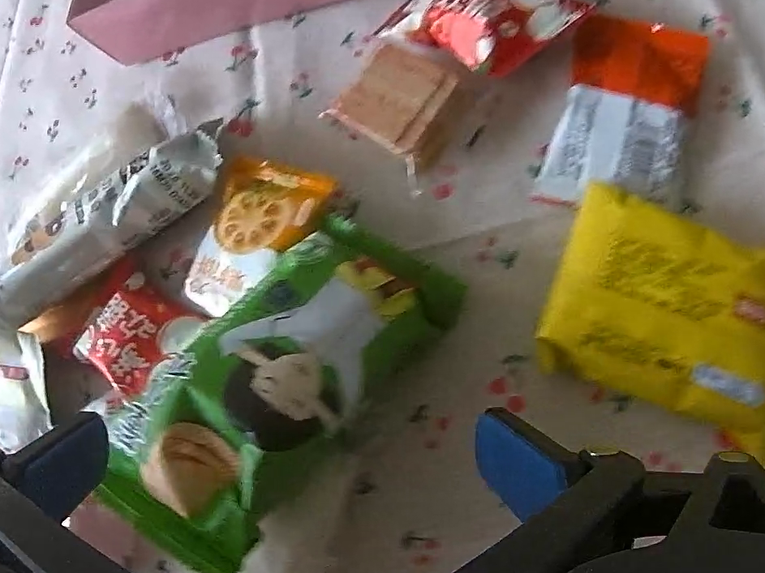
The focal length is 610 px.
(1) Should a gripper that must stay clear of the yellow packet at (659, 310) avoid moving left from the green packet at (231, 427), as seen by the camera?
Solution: no
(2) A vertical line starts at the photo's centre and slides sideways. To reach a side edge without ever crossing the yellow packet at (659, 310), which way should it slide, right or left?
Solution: left
